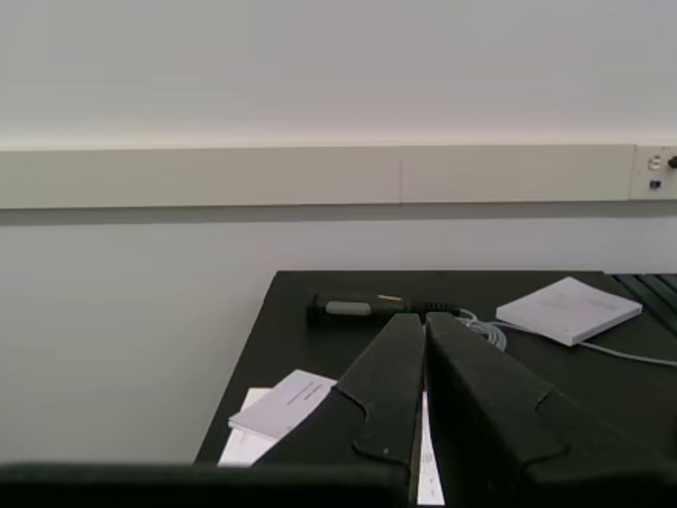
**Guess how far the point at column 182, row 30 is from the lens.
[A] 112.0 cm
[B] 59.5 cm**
[A]

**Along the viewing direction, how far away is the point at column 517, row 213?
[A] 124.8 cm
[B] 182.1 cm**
[A]

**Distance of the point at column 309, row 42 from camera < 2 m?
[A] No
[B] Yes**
[B]

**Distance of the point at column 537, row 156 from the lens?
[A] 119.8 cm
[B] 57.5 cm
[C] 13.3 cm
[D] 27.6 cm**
[A]

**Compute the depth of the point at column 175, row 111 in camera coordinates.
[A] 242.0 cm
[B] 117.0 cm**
[B]

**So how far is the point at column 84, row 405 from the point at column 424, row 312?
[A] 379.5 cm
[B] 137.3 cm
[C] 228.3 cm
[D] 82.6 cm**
[D]

